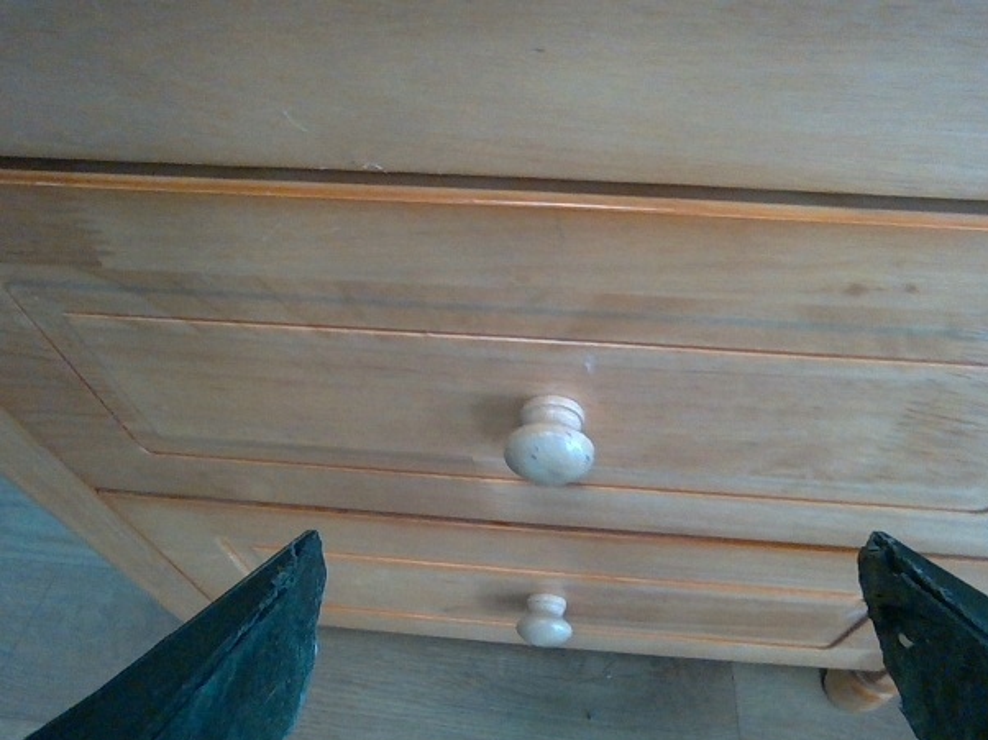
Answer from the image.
- the round knob at (548, 442) forward offset from the jaw tips along the approach axis: 7 centimetres
